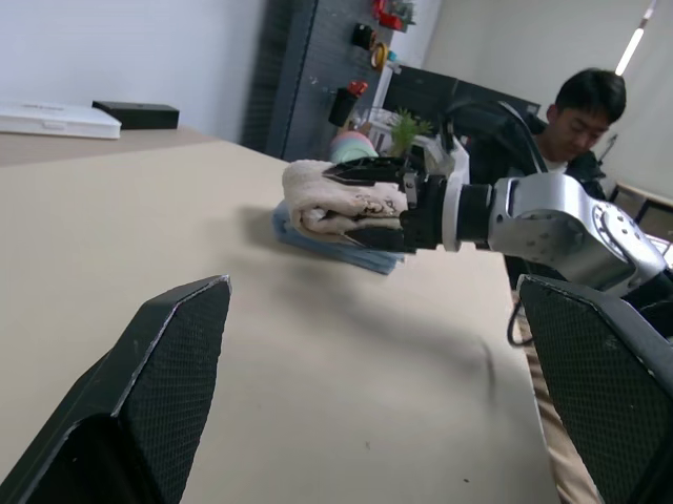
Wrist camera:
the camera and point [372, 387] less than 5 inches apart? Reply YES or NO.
NO.
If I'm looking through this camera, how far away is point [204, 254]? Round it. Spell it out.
Fifteen inches.
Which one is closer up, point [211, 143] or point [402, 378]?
Point [402, 378].
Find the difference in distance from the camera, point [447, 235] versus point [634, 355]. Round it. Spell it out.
Eleven inches.
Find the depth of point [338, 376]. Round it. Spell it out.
Eleven inches.
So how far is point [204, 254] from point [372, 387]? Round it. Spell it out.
Eight inches.
